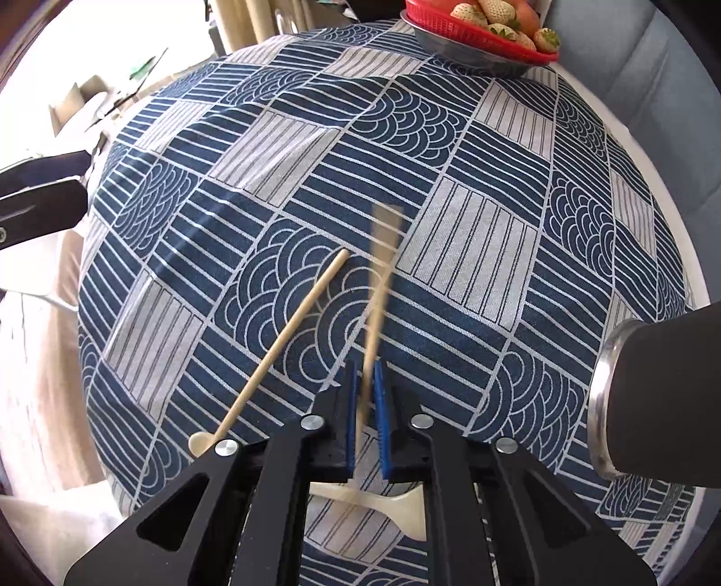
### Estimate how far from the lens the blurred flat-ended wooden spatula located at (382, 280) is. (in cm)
I'd say 14.0 cm.

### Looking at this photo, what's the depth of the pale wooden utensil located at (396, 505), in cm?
Roughly 10.3 cm.

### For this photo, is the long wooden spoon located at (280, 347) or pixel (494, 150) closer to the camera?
It's the long wooden spoon located at (280, 347).

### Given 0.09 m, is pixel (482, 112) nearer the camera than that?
no

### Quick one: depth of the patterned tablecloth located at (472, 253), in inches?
Around 5.7 in.

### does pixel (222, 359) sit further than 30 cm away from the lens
no

